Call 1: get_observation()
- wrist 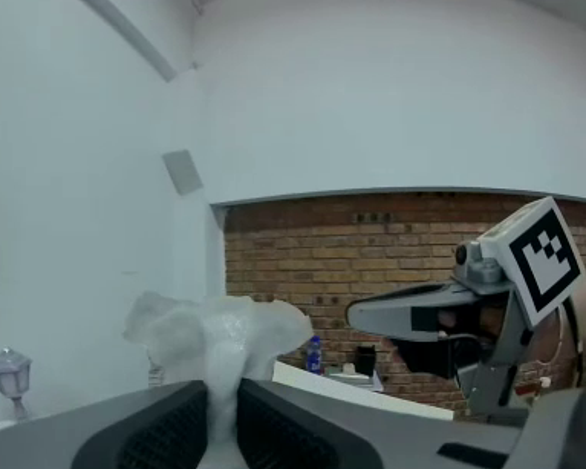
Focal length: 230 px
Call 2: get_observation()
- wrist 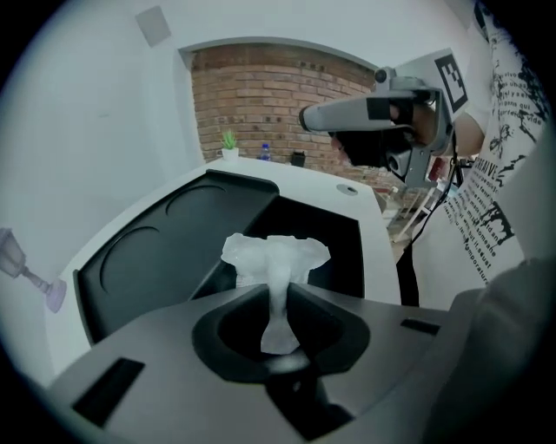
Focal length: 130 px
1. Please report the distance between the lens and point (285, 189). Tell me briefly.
Approximately 0.38 m.
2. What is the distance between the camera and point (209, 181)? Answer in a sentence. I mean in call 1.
The depth is 1.26 m.
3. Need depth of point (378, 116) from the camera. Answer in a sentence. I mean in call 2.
Point (378, 116) sits about 0.09 m away.
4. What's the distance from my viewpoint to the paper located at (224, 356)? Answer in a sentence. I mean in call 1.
The depth is 0.09 m.
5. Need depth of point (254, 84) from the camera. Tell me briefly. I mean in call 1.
1.34 m or so.
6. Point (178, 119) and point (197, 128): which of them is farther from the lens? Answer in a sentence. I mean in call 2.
I think point (197, 128).
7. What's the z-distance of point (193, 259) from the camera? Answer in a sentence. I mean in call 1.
The depth is 1.15 m.
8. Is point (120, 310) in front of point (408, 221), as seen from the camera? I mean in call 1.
yes
